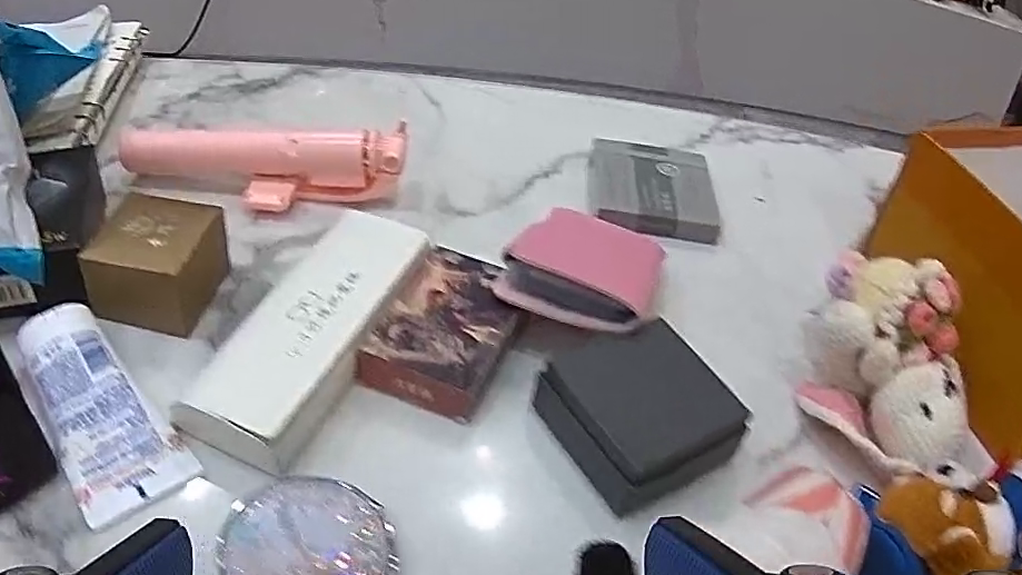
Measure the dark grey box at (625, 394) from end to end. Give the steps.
Real span ~ 8.4 cm
Edges: (578, 336), (695, 479)
Apparent span = sqrt((695 - 578)**2 + (479 - 336)**2) = 185 px
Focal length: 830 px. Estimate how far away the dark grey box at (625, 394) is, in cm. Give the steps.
Depth = focal length * real span / apparent span = 830 * 8.4 / 185 = 37.7 cm
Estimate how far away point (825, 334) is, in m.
0.382
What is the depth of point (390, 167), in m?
0.475
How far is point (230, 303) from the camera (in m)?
0.431
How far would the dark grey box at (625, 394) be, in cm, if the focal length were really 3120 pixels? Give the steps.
Depth = focal length * real span / apparent span = 3120 * 8.4 / 185 = 141.7 cm
